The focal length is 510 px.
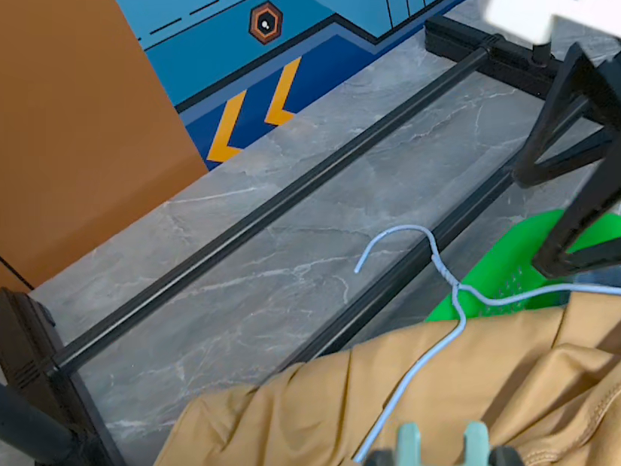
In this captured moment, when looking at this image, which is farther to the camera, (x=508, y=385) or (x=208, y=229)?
(x=208, y=229)

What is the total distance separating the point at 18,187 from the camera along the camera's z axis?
559 millimetres

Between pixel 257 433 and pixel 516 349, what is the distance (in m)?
0.14

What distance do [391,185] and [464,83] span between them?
19.2cm

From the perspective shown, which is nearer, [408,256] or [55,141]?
[408,256]

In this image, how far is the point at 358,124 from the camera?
2.055ft

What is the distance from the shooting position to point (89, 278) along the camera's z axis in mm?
581

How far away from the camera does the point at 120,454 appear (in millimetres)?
437

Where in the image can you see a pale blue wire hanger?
[445,272]

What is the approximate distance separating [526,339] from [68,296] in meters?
0.45

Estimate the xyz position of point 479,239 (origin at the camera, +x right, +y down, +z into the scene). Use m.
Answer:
(0.160, 0.006, 0.459)

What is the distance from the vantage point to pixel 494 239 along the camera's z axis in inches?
17.85

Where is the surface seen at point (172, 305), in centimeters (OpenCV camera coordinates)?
(-11.6, 6.0, 52.2)

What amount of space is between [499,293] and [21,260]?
1.565 ft

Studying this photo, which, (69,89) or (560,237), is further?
(69,89)

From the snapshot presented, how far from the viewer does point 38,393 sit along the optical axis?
454 mm

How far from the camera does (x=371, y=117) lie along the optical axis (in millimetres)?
628

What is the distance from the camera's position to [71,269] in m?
0.60
